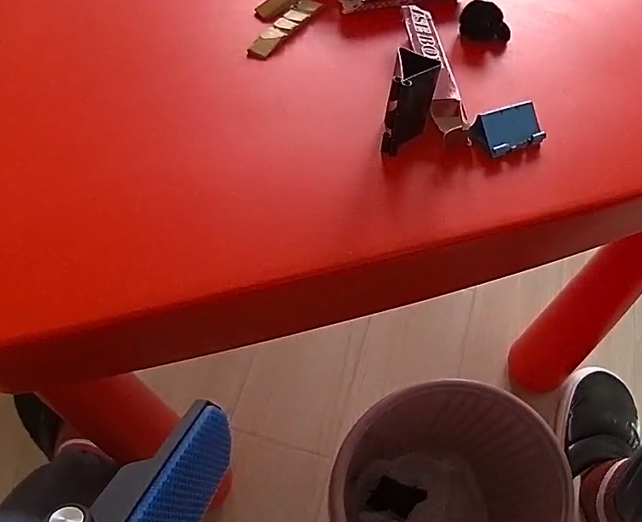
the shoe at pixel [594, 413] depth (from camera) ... 0.563 m
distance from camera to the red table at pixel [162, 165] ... 0.212 m
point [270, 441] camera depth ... 0.607 m
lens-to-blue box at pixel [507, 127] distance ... 0.216 m
